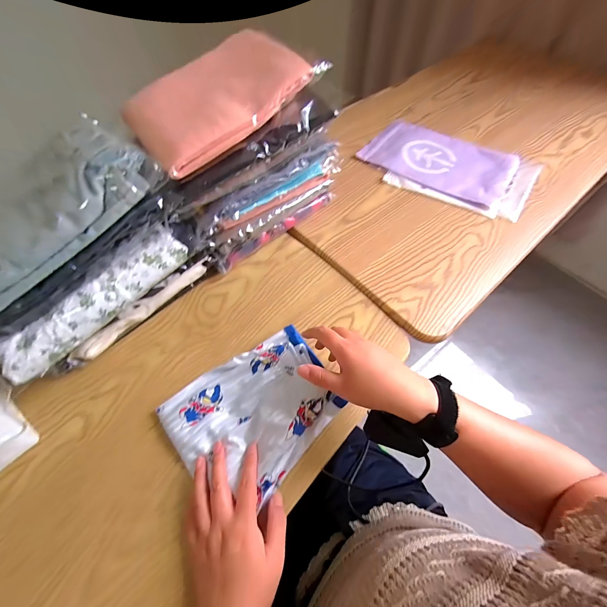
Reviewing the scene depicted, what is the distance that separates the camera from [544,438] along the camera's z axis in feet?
0.89

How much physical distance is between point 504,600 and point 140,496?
1.148 feet

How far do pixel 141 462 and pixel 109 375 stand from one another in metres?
0.14

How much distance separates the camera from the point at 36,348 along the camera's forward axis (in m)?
0.30

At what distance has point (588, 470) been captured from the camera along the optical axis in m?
0.26

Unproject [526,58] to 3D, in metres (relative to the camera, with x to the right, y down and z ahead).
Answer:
(0.821, -0.905, 0.990)

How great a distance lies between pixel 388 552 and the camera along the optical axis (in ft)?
0.71

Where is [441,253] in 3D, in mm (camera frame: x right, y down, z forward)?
(249, -91, 485)

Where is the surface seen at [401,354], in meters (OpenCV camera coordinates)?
(0.146, 0.076, 0.398)

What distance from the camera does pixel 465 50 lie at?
107.0cm

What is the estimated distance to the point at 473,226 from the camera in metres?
0.51

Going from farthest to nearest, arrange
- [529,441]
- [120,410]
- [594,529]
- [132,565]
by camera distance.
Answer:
[120,410] > [132,565] > [529,441] > [594,529]

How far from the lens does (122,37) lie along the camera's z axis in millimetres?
981

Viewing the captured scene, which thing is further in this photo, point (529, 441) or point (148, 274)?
point (148, 274)

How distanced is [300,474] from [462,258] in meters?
0.43

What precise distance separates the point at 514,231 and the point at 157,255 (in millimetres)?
610

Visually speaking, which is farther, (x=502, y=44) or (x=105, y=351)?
(x=502, y=44)

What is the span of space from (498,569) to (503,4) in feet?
4.99

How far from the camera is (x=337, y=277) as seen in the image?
1.537ft

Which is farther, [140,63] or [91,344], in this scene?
[140,63]

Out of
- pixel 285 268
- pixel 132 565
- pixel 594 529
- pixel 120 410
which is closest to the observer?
pixel 594 529

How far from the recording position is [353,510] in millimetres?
418

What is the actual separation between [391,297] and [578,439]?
1352 millimetres
